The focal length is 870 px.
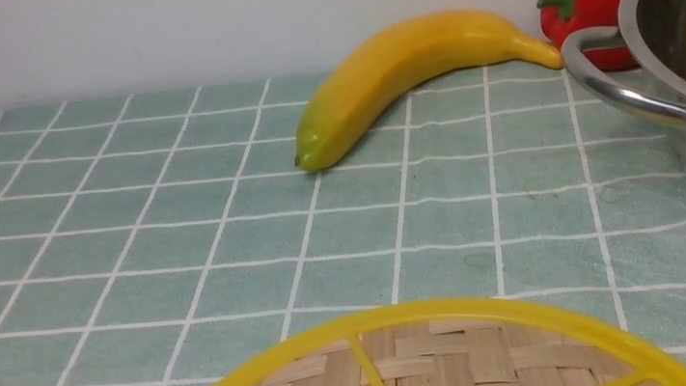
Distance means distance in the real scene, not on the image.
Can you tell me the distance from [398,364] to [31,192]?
0.32 meters

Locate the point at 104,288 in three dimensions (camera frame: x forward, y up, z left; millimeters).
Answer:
(446, -48, 120)

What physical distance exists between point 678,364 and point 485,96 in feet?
0.82

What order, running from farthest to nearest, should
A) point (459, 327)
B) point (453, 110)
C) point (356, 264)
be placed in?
point (453, 110)
point (356, 264)
point (459, 327)

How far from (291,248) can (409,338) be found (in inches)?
4.77

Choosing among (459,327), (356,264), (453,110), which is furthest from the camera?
(453,110)

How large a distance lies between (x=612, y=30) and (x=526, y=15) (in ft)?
0.54

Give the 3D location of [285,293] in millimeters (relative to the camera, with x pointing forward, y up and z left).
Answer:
(410, -48, 27)

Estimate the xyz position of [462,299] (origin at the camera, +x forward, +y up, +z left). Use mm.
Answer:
(377, -47, -52)

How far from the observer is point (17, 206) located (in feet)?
1.75

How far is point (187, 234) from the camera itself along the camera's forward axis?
0.47m

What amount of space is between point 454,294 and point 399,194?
0.09m

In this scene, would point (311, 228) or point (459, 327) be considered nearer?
point (459, 327)

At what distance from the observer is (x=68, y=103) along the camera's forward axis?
0.64 meters

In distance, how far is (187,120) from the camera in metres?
0.58

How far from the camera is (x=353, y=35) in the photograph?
59.3 centimetres

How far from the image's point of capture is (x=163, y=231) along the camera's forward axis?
48.1 centimetres

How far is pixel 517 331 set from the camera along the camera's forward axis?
329mm

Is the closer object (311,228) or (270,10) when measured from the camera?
(311,228)

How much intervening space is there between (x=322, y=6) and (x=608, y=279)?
298 mm

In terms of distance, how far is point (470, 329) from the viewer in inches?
13.16

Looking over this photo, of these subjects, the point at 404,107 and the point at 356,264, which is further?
the point at 404,107

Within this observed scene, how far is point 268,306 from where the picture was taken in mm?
406
